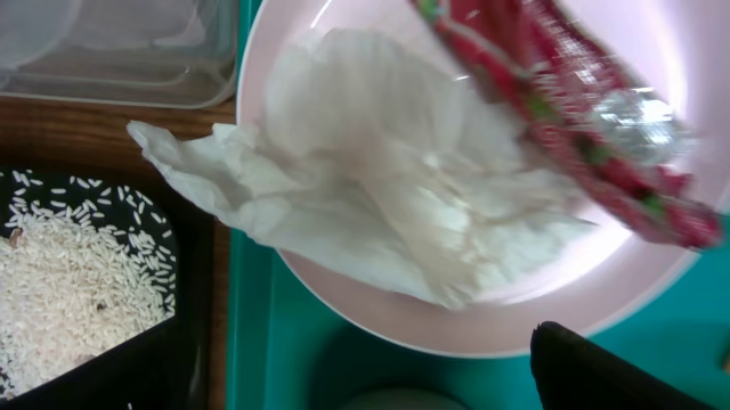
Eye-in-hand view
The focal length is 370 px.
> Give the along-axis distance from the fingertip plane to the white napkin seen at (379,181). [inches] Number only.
2.6
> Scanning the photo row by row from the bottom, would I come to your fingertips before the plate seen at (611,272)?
Yes.
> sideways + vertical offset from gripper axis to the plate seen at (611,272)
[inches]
4.1 to the right, 0.8 down
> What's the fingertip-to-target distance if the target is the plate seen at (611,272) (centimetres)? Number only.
11.9
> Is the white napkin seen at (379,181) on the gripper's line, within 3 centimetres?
Yes.
